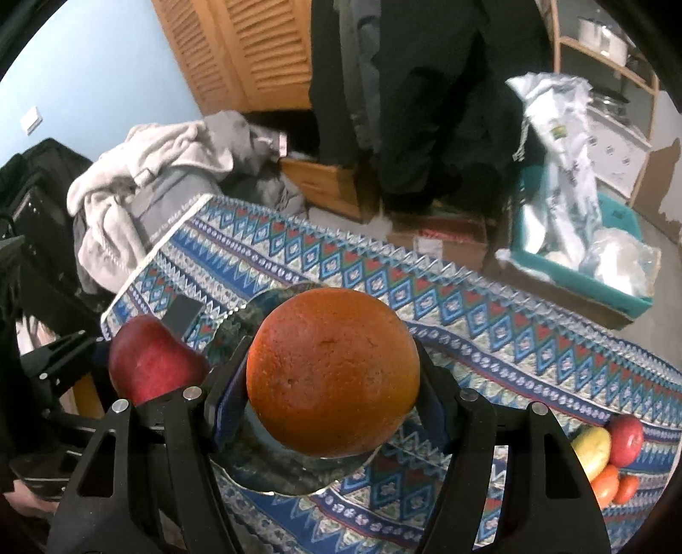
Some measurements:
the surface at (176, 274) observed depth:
44.8 centimetres
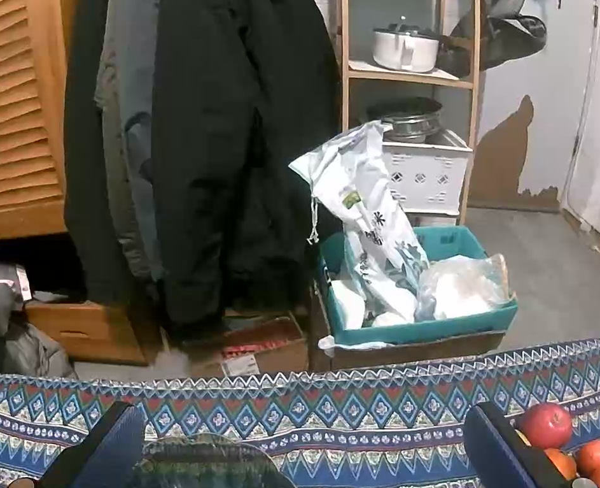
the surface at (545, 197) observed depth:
171.4 centimetres
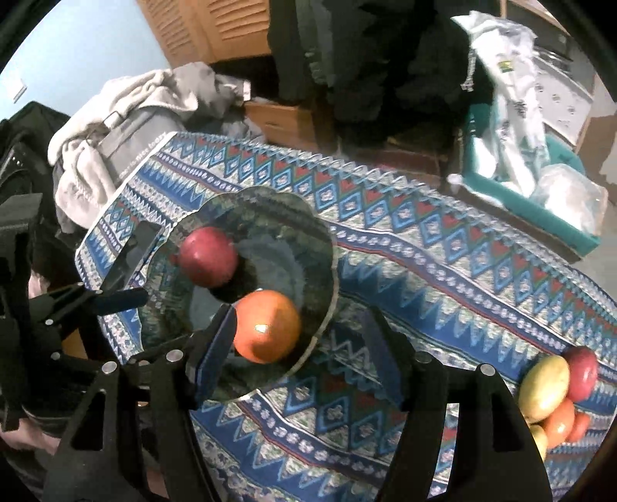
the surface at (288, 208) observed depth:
26.0 centimetres
